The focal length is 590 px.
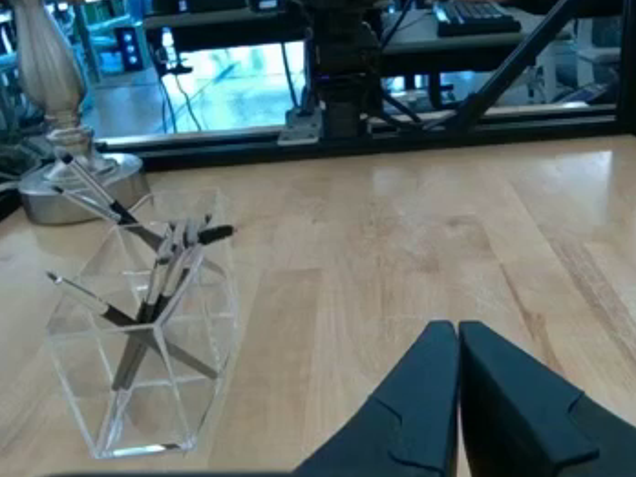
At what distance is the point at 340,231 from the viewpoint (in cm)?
54.1

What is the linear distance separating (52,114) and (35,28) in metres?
0.082

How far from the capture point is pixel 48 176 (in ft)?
2.158

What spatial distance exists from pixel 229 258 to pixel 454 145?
13.63 inches

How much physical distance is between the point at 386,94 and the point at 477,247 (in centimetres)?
32.8

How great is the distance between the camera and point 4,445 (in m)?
0.346

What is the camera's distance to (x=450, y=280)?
437 mm

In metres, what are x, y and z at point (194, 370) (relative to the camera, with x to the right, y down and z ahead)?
(-0.076, 0.083, 0.383)

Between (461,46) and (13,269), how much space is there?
826mm

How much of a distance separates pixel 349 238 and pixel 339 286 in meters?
0.080

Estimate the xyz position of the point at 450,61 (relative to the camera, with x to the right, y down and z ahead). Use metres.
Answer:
(0.248, -0.330, 1.080)

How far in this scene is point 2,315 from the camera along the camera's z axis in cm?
48.2

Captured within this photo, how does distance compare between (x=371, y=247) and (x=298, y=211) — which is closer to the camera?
(x=371, y=247)

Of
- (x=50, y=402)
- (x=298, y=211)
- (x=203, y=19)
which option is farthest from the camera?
(x=203, y=19)

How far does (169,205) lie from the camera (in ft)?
2.142

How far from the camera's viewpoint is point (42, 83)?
23.98 inches

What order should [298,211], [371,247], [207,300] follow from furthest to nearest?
1. [298,211]
2. [371,247]
3. [207,300]

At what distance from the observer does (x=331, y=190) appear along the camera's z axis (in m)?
0.636

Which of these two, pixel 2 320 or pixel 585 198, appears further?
pixel 585 198

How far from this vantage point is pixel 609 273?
0.414 metres

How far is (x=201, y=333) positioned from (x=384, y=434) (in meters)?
0.366

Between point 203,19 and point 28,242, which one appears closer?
point 28,242

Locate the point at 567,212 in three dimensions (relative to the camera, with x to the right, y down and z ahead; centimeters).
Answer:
(22.6, -2.3, 51.3)
